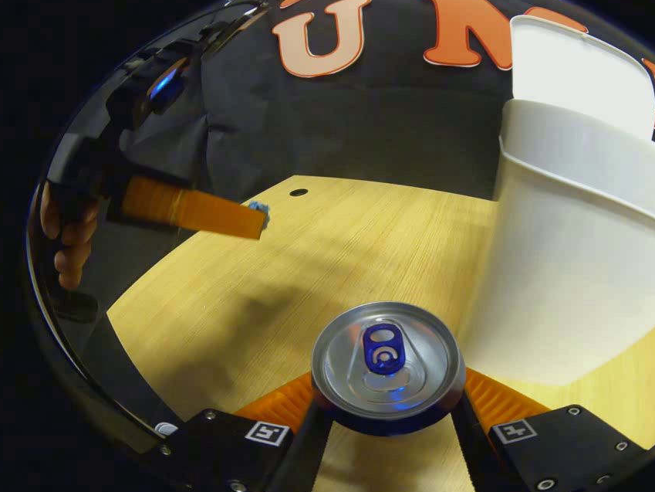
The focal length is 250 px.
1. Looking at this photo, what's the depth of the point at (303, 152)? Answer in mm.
695
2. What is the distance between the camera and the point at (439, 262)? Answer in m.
0.377
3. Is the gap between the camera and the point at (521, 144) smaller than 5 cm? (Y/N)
N
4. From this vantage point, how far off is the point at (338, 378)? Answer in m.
0.089
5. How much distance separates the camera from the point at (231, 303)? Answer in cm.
37.1
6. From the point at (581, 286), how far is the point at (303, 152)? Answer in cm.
73.4
